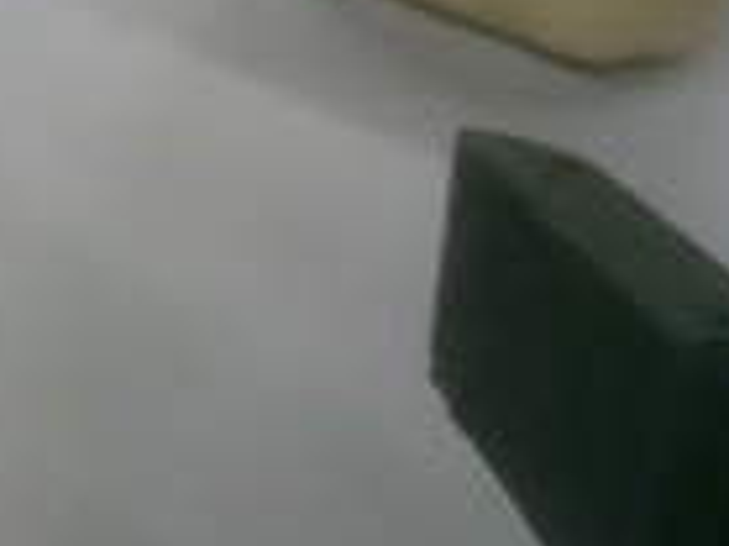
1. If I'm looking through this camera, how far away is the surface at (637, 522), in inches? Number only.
3.2
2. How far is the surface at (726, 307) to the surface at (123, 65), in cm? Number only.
14.9
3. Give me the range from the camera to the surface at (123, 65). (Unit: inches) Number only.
8.2
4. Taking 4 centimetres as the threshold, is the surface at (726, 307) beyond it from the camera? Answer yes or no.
yes
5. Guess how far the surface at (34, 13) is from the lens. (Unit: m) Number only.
0.213
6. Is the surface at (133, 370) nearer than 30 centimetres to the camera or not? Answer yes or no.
yes
